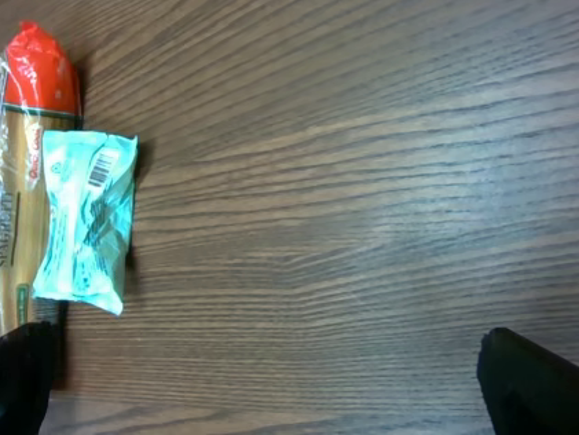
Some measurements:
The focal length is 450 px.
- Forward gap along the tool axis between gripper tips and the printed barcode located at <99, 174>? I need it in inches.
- 8.2 inches
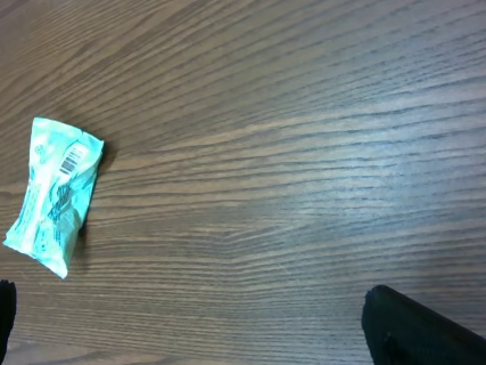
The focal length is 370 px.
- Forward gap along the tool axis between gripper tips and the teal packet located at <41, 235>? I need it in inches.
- 7.5 inches
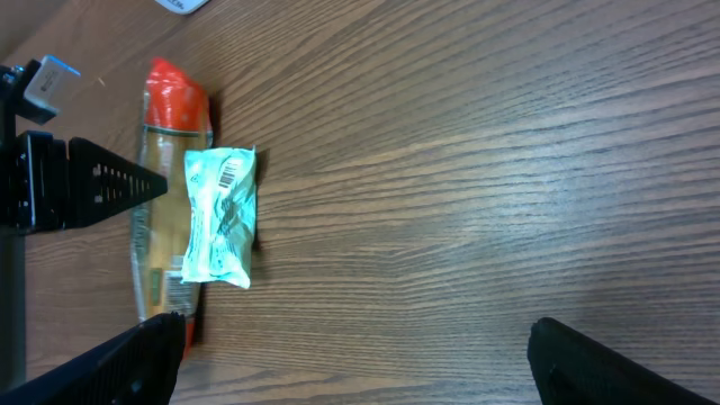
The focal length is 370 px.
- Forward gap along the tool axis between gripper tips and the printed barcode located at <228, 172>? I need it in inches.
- 8.8 inches
